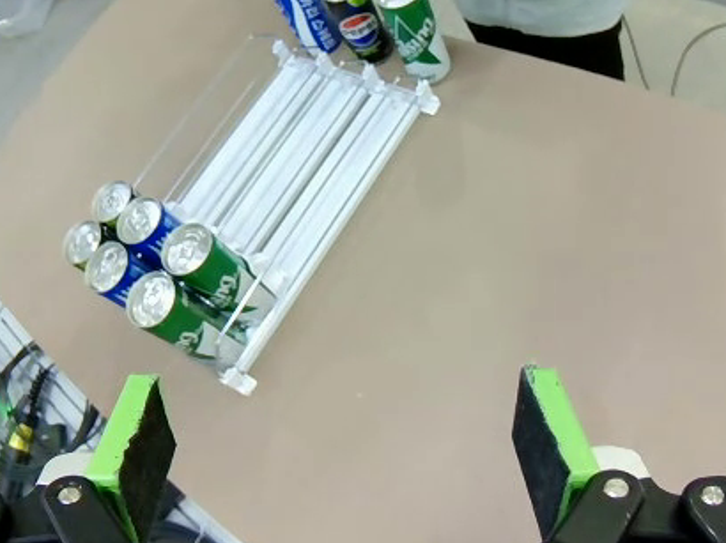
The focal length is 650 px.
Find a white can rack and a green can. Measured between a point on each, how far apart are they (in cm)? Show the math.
White can rack: at (291, 131), depth: about 76.8 cm
Green can: at (197, 259), depth: about 54.1 cm
Offset in the image plane: about 13.9 cm
Depth offset = 76.8 - 54.1 = 22.7 cm
Straight-line distance = sqrt(offset in the image plane^2 + depth offset^2) = sqrt(13.9^2 + 22.7^2) = 26.6 cm
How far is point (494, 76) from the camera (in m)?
0.707
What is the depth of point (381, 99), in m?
0.740
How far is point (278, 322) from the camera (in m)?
0.640
